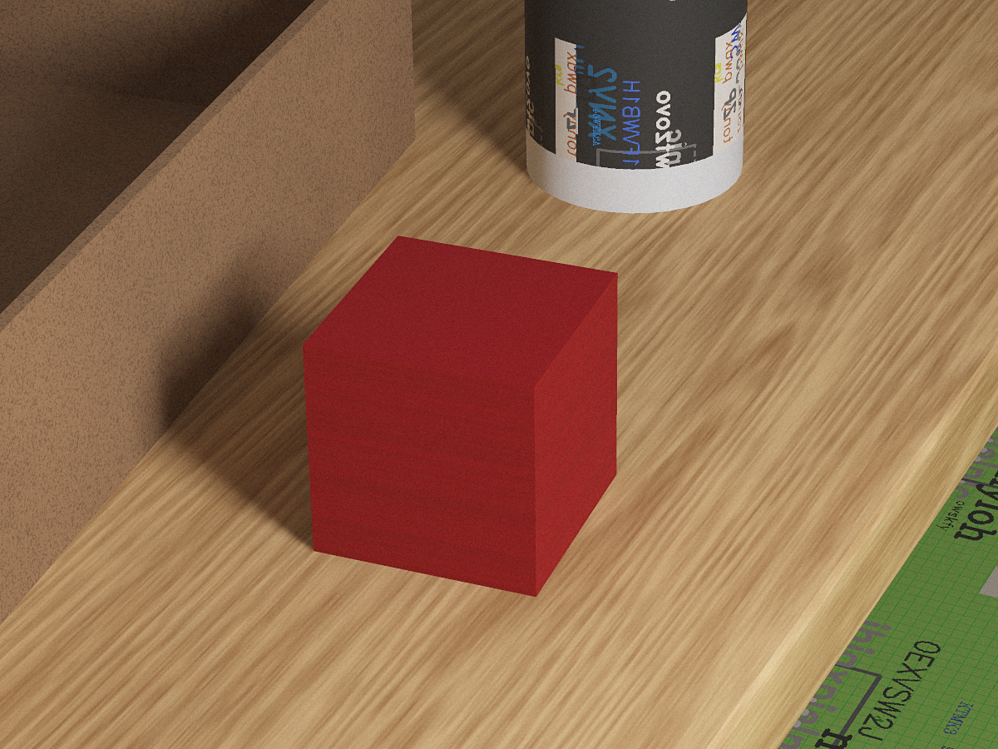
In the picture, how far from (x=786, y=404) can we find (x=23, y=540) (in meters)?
0.216

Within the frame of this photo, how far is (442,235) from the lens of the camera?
946 mm

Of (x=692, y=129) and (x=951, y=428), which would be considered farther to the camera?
(x=692, y=129)

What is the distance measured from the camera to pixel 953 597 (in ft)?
6.335

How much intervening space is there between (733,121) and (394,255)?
0.619 feet

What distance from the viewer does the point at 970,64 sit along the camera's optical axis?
104.7 cm

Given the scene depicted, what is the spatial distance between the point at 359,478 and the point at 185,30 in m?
0.274

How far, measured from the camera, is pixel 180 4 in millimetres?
1004

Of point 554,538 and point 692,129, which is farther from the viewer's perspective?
point 692,129

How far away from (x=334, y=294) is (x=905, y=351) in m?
0.167

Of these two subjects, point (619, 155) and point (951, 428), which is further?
point (619, 155)

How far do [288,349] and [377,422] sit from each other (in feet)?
0.401

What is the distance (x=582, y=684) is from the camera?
746mm

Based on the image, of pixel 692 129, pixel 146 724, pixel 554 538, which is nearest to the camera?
pixel 146 724

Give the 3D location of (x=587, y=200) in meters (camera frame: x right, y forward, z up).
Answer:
(0.027, 0.959, 0.054)

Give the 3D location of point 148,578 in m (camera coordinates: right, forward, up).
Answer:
(-0.089, 0.788, -0.052)

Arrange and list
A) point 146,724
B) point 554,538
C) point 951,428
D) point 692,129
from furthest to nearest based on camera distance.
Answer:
point 692,129, point 951,428, point 554,538, point 146,724

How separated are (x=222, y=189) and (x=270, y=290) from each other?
0.054m

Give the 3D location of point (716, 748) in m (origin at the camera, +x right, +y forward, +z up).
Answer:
(0.051, 0.726, -0.087)

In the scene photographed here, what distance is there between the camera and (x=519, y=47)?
106.3 cm

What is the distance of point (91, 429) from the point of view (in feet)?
2.638

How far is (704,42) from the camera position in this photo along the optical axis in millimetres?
934

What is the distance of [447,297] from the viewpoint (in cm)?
78.7
